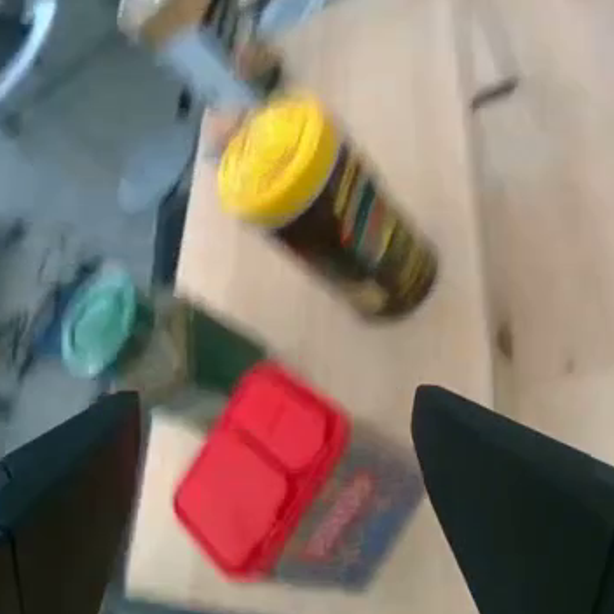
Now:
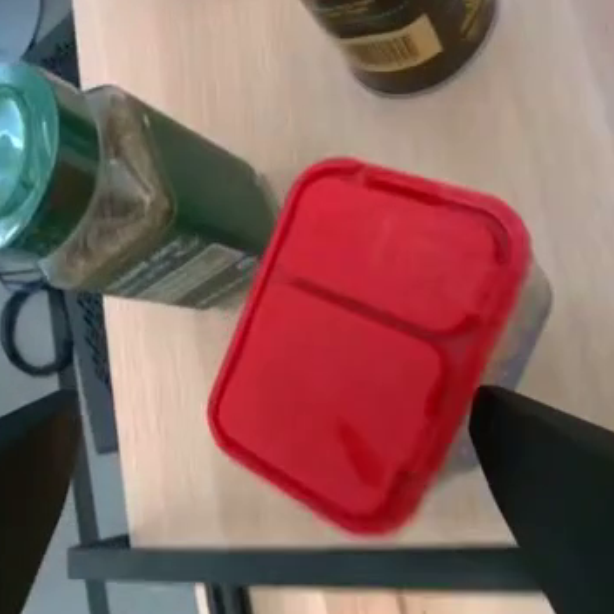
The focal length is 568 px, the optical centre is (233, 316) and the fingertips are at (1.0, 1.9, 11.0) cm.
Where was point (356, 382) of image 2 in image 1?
[248, 492]
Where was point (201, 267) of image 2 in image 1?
[212, 406]
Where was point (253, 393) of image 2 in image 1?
[199, 489]
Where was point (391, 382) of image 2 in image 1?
[263, 495]
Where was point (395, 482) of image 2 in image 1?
[253, 550]
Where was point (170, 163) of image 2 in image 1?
[199, 341]
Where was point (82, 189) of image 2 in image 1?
[141, 348]
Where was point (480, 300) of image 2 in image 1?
[313, 459]
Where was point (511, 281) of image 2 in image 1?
[332, 453]
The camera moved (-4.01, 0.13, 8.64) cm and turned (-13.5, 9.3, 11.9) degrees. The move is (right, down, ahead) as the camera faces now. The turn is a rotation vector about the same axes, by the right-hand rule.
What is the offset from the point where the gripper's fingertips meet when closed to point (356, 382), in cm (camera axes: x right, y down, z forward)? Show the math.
Match in image 1: (248, 492)
Lens distortion: small
Without the rotation = (248, 492) rotated by (13.5, -9.3, -11.9) degrees = (178, 357)
Parallax in x = 178 − 356 = -178 px
Pixels from centre = 178 − 233 = -55 px
Depth = (focal length × move right − pixels from centre × move ahead) / parallax = (568 × (-4.01) − (-55) × 8.64) / (-178) = (-2277.68 − (-475.2)) / (-178) = -1802.48 / (-178) = 10.1 cm
Right of the camera = (x − centre x) × depth / focal length = (356 − 233) × 10.1 / 568 = 2.2 cm
Down from the camera = (y − centre y) × depth / focal length = (382 − 316) × 10.1 / 568 = 1.2 cm
Offset = (right, down, depth) − fingertips = (2.2, 1.2, 10.1) − (1.0, 1.9, 11.0) = (1.2, -0.7, -0.9) cm
Between the fingers? yes
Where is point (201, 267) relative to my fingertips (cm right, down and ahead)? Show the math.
Match in image 1: (212, 406)
Lens distortion: small
Without the rotation = (212, 406) rotated by (13.5, -9.3, -11.9) degrees = (125, 284)
Parallax in x = 125 − 201 = -76 px
Pixels from centre = 125 − 233 = -108 px
Depth = (focal length × move right − pixels from centre × move ahead) / parallax = (568 × (-4.01) − (-108) × 8.64) / (-76) = (-2277.68 − (-933.12)) / (-76) = -1344.56 / (-76) = 17.7 cm
Right of the camera = (x − centre x) × depth / focal length = (201 − 233) × 17.7 / 568 = -1.0 cm
Down from the camera = (y − centre y) × depth / focal length = (267 − 316) × 17.7 / 568 = -1.5 cm
Offset = (right, down, depth) − fingertips = (-1.0, -1.5, 17.7) − (1.0, 1.9, 11.0) = (-2.0, -3.4, 6.7) cm
Between the fingers? no
